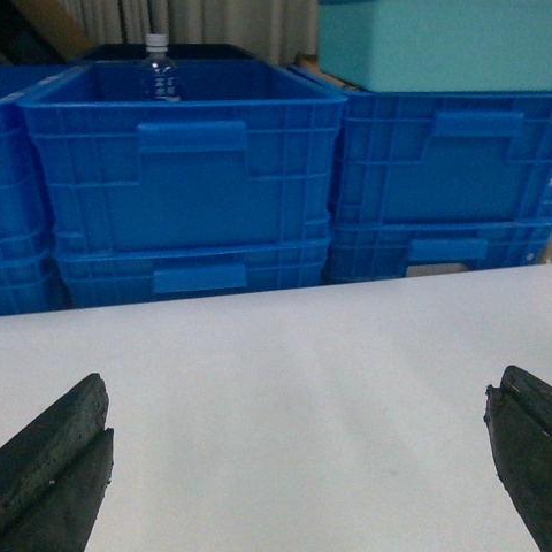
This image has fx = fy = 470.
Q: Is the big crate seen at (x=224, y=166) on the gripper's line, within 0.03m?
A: no
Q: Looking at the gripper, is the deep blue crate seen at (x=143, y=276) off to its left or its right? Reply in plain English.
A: The side of the gripper that the deep blue crate seen at (x=143, y=276) is on is the left.
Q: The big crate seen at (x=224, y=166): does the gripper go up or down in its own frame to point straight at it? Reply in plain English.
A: In the gripper's own frame, the vertical direction toward the big crate seen at (x=224, y=166) is down.
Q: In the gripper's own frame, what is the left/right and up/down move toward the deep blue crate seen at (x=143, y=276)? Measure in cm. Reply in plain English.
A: Aligning the claw with the deep blue crate seen at (x=143, y=276) in the gripper frame takes 14.2cm left and 18.6cm down.
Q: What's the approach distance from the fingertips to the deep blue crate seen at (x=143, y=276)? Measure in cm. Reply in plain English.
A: Counting only the direction the gripper points, the deep blue crate seen at (x=143, y=276) is ahead of the jaw tips by 37.9cm.
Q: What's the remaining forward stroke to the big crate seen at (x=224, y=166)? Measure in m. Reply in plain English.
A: The along-axis distance from the fingertips to the big crate seen at (x=224, y=166) works out to 0.397m.
